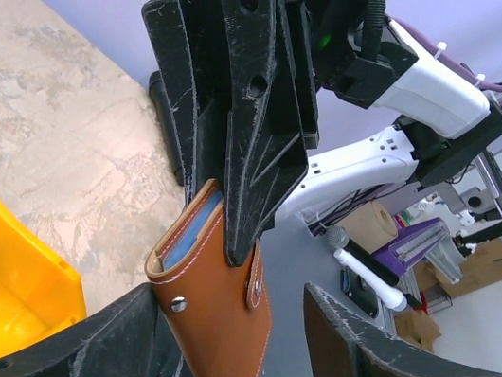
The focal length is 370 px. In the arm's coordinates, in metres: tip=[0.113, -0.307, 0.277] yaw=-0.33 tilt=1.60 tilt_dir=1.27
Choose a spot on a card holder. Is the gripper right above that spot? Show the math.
Card holder: pixel (215, 303)
Going straight down, the gripper lands at: (214, 301)
Gap right in the picture ≈ 0.002 m
Gap up in the picture ≈ 0.001 m
Picture right, in the arm's axes = (cos(yaw), sin(yaw)) = (cos(-0.33), sin(-0.33)) = (0.946, -0.324)
Picture up, in the arm's axes = (-sin(yaw), cos(yaw)) = (0.324, 0.946)
Move = gap right × picture right + gap up × picture up = 0.002 × (0.946, -0.324) + 0.001 × (0.324, 0.946) = (0.002, 0.000) m
New position = tip + move = (0.113, -0.307) + (0.002, 0.000) = (0.115, -0.307) m
Distance to move = √(0.002² + 0.000²) = 0.002 m
Lined up (within 0.02 m)? 0.002 < 0.02, so yes
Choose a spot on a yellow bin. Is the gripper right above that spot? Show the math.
Yellow bin: pixel (19, 294)
Going straight down, the gripper lands at: (214, 301)
Gap right in the picture ≈ -0.051 m
Gap up in the picture ≈ 0.107 m
Picture right, in the arm's axes = (cos(yaw), sin(yaw)) = (cos(-0.33), sin(-0.33)) = (0.946, -0.324)
Picture up, in the arm's axes = (-sin(yaw), cos(yaw)) = (0.324, 0.946)
Move = gap right × picture right + gap up × picture up = -0.051 × (0.946, -0.324) + 0.107 × (0.324, 0.946) = (-0.014, 0.118) m
New position = tip + move = (0.113, -0.307) + (-0.014, 0.118) = (0.099, -0.189) m
Distance to move = √((-0.014)² + 0.118²) = 0.119 m
Lined up (within 0.02 m)? 0.119 ≥ 0.02, so no
